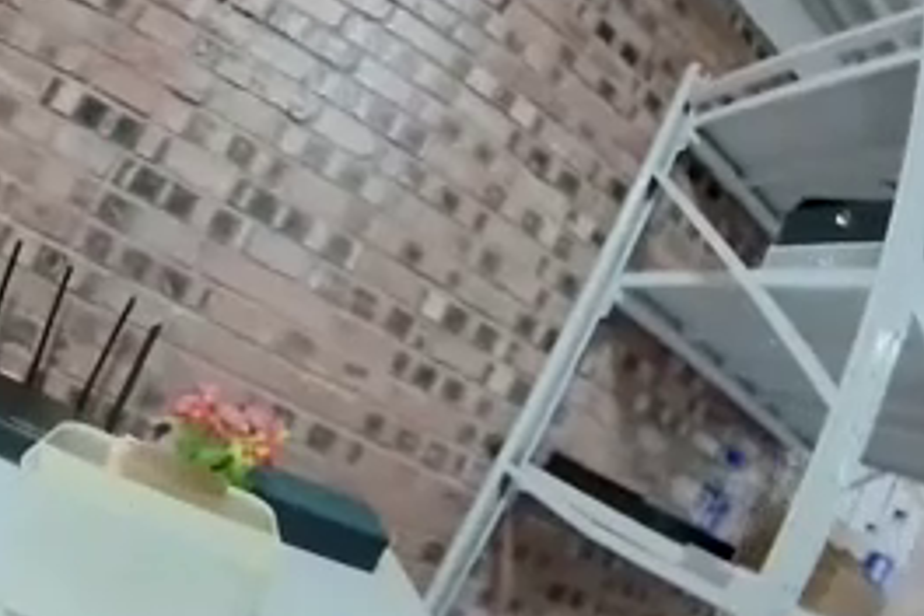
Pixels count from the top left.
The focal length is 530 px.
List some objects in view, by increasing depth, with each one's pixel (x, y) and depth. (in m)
green potted plant: [211, 449], 0.598 m
dark green box: [316, 519], 0.764 m

